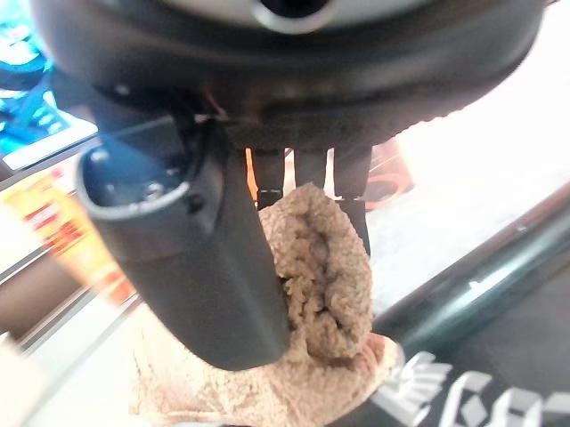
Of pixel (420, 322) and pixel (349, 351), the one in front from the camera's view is pixel (349, 351).
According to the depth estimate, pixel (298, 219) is 8.5 cm from the camera.
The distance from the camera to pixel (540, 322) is 9.8 cm.
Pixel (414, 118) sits 6.0 cm from the camera.
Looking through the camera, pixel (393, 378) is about 10.7 cm away.
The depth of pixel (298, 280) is 8.0 cm.
